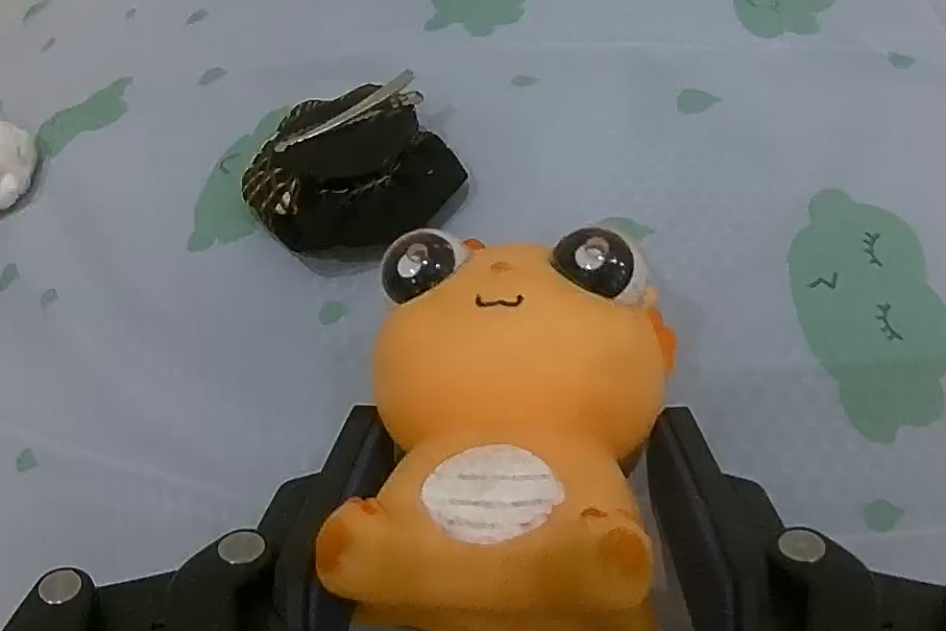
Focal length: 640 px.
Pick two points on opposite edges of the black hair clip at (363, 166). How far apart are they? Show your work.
Physical span ~ 5.4 cm
Edge pixels: (258, 223), (430, 131)
Span in the image = sqrt((430 - 258)**2 + (223 - 131)**2) = 195 px
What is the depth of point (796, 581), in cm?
6.7
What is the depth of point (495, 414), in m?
0.089
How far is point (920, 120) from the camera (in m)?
0.180
